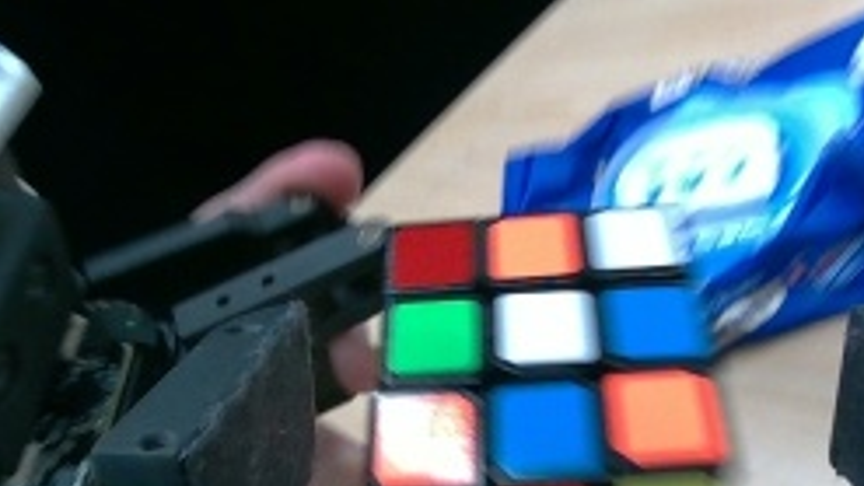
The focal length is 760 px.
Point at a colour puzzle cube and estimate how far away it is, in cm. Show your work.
Location: (554, 449)
Opposite edges: (370, 417), (720, 397)
Size in pixels = sqrt((720 - 370)^2 + (417 - 397)^2) = 351 px
Actual size: about 5.4 cm
Distance from the camera = focal length * actual size / size in pixels = 760 * 5.4 / 351 = 11.7 cm
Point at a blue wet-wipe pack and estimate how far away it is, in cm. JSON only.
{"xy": [788, 155], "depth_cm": 29.1}
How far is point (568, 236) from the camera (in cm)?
14.2
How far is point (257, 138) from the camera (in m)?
1.005
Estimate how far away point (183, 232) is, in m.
0.164
